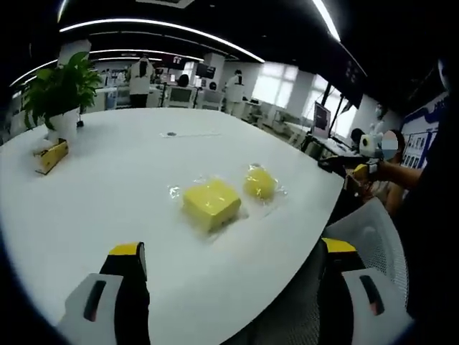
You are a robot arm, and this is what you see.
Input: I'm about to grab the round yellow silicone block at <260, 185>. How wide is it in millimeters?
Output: 75
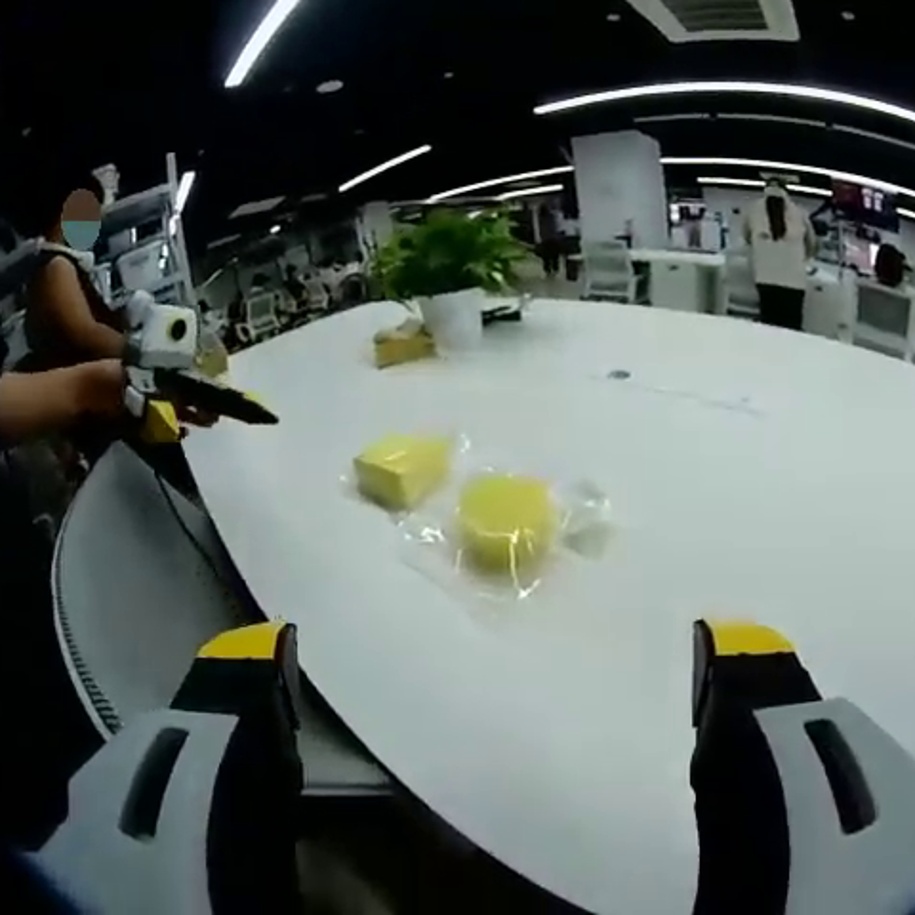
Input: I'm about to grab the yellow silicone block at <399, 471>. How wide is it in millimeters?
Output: 98
